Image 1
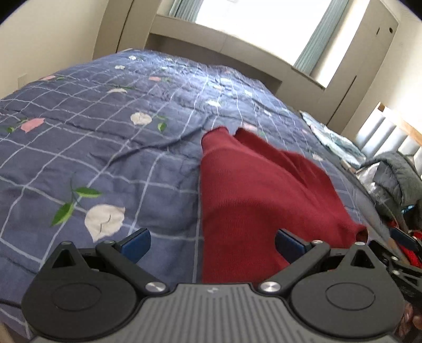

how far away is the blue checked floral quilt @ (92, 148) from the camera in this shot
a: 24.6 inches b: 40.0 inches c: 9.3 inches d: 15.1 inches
c
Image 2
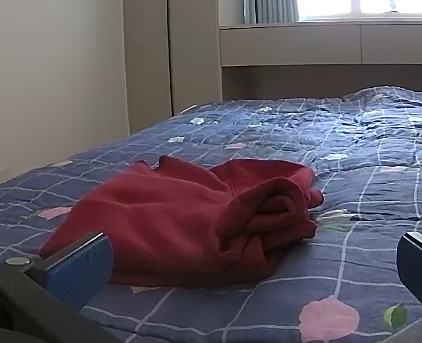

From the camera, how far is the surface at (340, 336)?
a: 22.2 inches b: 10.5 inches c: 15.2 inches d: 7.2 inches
b
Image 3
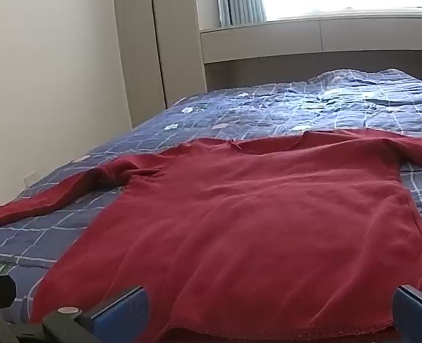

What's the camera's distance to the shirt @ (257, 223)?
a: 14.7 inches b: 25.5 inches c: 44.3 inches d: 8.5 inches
a
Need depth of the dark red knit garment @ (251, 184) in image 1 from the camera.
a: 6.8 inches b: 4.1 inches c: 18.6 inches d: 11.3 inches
a
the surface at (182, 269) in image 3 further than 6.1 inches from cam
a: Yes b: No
a
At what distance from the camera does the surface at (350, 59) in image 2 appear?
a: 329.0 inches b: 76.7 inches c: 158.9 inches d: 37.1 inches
b
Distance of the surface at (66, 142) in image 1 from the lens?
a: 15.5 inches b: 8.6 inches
b
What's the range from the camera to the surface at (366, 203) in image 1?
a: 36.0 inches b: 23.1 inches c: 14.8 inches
b
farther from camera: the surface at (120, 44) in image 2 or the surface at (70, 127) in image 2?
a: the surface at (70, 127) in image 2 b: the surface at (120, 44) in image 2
b
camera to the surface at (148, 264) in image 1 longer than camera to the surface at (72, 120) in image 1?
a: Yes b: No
b
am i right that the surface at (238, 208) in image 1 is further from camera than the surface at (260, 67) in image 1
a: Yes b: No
b
